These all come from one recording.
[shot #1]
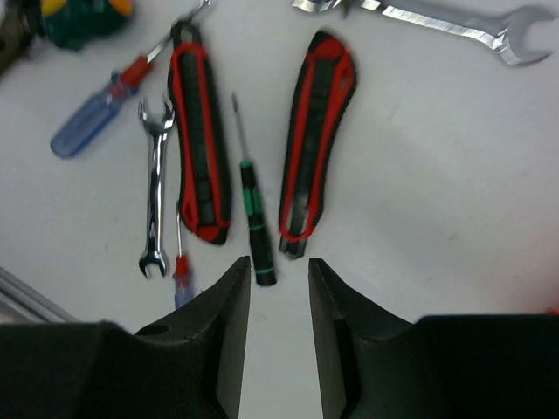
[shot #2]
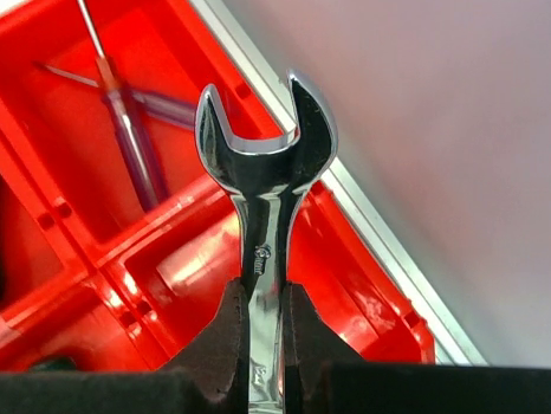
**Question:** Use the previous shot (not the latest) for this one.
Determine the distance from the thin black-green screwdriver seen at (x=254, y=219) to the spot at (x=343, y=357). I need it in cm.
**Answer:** 20.3 cm

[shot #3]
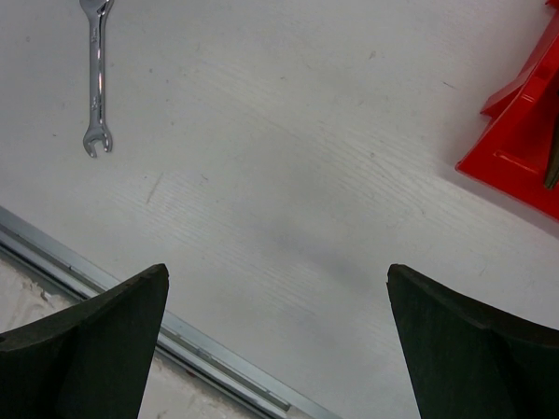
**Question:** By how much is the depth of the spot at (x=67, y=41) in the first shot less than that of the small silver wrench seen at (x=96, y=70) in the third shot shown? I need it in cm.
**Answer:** 8.4 cm

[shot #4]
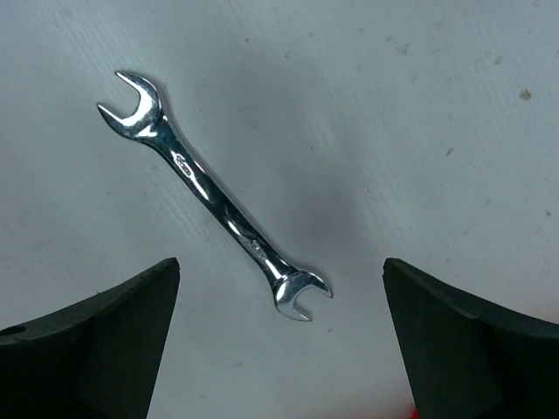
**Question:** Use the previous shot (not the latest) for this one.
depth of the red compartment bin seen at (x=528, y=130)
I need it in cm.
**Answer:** 25.9 cm

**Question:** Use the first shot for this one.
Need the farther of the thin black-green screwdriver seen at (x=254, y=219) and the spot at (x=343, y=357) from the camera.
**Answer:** the thin black-green screwdriver seen at (x=254, y=219)

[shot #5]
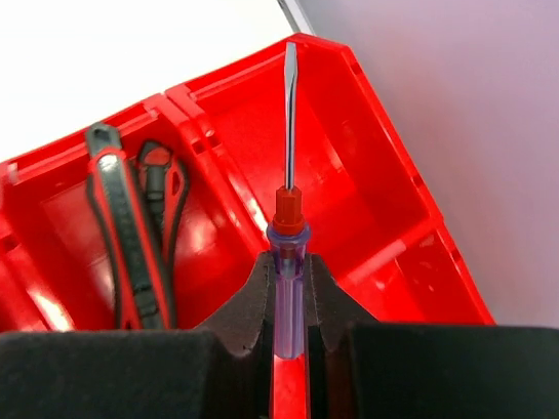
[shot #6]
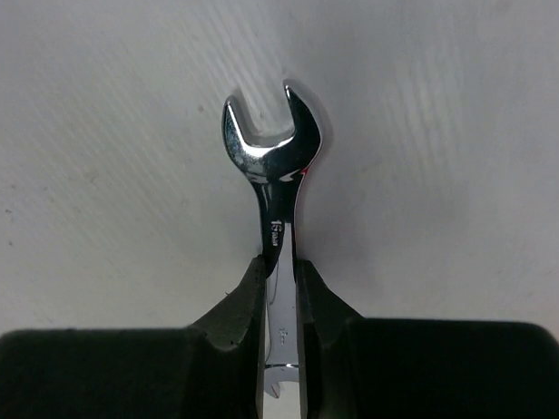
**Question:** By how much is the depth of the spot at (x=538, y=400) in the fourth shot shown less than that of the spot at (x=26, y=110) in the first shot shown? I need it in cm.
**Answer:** 20.6 cm

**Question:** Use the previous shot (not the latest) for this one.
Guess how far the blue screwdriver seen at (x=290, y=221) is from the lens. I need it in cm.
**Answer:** 13.7 cm

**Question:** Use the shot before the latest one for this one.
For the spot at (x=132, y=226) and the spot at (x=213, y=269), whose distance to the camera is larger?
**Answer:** the spot at (x=213, y=269)

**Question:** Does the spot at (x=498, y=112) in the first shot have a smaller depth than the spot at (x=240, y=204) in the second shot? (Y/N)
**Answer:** N

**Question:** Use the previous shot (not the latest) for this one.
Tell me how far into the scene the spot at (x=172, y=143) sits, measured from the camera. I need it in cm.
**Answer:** 27.3 cm

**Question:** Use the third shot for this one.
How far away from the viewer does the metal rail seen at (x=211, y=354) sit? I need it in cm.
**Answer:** 30.6 cm

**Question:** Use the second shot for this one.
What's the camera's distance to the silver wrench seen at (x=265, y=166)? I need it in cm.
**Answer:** 11.3 cm

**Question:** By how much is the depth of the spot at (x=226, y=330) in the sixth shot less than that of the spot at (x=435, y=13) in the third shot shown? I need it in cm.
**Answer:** 20.4 cm

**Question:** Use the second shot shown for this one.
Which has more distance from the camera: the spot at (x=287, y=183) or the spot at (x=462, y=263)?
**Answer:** the spot at (x=462, y=263)

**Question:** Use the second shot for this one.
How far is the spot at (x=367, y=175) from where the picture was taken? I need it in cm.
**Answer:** 32.9 cm

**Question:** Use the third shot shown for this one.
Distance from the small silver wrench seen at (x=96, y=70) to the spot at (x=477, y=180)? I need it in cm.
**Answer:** 32.6 cm

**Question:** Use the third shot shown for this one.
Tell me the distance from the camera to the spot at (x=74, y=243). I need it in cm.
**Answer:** 32.3 cm

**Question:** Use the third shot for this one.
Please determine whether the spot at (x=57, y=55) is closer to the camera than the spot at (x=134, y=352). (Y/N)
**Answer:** N

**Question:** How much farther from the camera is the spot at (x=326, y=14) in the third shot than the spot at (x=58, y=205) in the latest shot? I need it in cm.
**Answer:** 14.3 cm

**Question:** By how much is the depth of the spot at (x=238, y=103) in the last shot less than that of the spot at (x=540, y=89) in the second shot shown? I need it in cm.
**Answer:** 5.3 cm

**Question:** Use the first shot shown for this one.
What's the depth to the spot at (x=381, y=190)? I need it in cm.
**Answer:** 25.6 cm

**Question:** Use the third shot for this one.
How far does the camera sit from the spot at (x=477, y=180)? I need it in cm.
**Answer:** 27.6 cm

